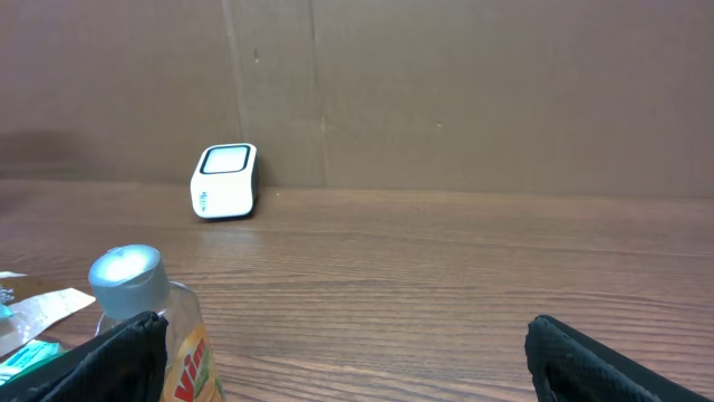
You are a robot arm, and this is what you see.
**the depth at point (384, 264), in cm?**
It's about 43.7cm away.

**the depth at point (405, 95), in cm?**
It's about 57.0cm away.

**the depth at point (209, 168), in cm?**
It's about 55.9cm away.

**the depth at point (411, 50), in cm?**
It's about 54.2cm away.

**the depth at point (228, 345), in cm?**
It's about 33.1cm away.

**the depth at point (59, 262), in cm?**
It's about 46.8cm away.

